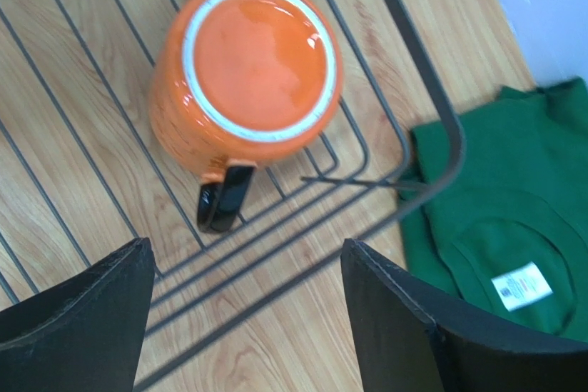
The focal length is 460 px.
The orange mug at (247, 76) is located 8.7 centimeters from the end effector's fingertips.
